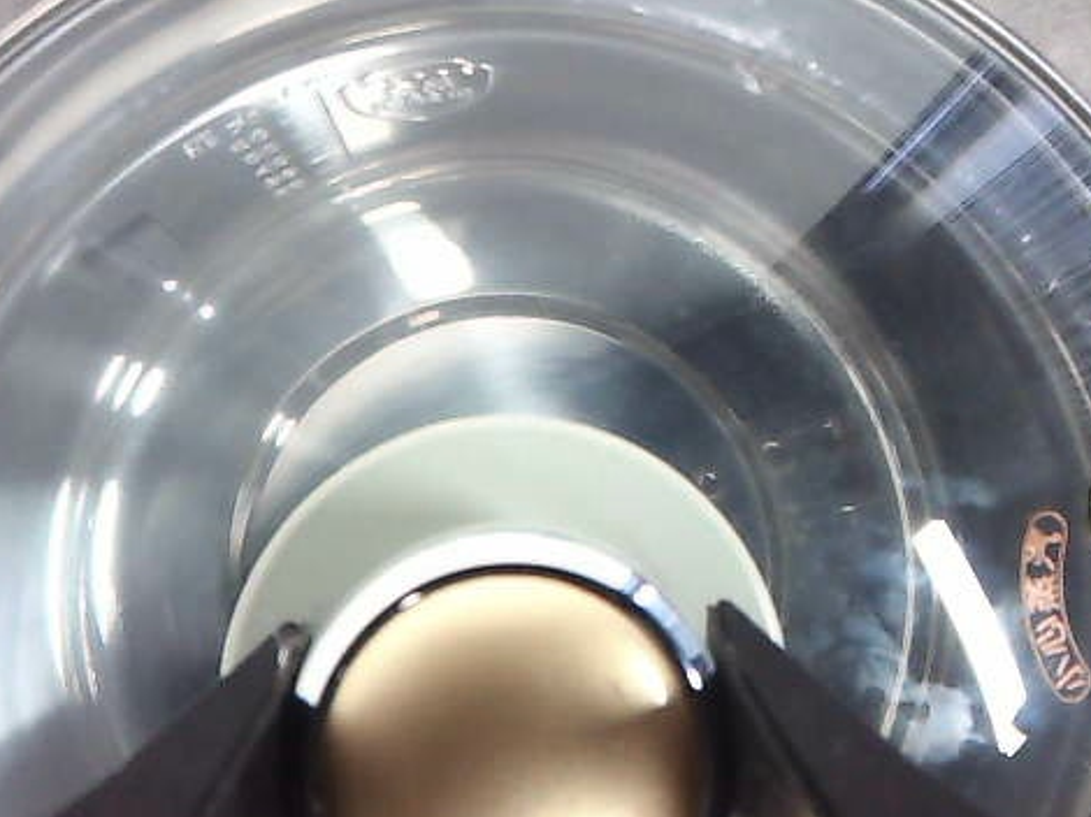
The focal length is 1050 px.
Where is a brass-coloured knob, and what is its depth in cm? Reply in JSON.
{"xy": [518, 760], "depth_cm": 9.3}
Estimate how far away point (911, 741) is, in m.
0.221
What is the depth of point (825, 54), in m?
0.172
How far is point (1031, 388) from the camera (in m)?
0.182
